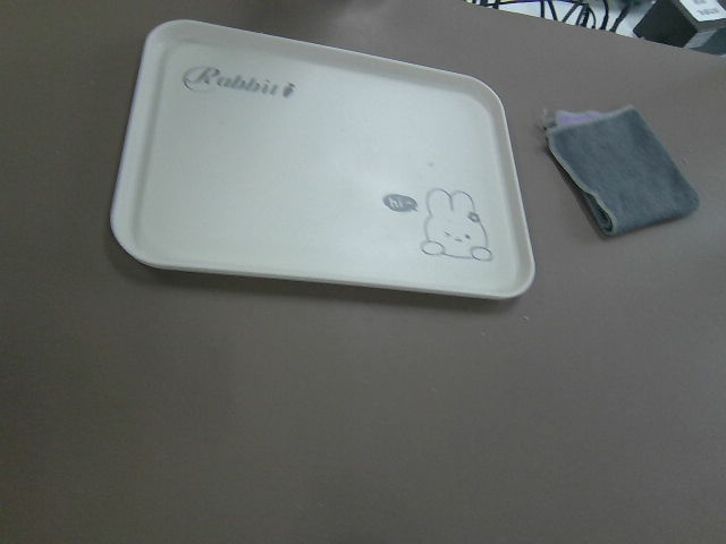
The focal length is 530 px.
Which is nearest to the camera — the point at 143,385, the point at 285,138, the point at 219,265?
the point at 143,385

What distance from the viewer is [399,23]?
0.517 m

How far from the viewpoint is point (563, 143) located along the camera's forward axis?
48.9 cm

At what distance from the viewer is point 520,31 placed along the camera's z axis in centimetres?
56.3

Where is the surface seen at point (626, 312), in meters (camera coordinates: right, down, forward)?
(0.216, 0.031, 0.434)

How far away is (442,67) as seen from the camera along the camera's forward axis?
0.505m

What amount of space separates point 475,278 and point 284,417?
7.05 inches

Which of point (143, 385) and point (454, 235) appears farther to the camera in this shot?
point (454, 235)

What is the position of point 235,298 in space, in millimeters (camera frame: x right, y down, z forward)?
(-85, 16, 352)

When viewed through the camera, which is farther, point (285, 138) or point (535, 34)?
point (535, 34)

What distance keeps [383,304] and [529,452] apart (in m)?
0.141

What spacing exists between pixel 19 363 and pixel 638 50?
26.51 inches

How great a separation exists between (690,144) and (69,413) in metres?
0.610

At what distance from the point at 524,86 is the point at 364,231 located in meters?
0.255

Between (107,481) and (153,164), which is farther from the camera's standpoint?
(153,164)

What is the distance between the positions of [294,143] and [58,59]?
187mm

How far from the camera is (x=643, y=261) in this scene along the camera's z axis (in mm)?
463

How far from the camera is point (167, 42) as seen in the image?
42.2cm

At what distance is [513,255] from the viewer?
1.397 feet

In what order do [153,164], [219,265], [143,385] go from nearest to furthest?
[143,385], [219,265], [153,164]

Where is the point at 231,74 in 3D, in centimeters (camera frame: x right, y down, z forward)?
(-10.7, -16.4, 43.0)

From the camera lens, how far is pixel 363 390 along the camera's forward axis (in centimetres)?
34.8

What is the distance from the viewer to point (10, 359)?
0.301 metres
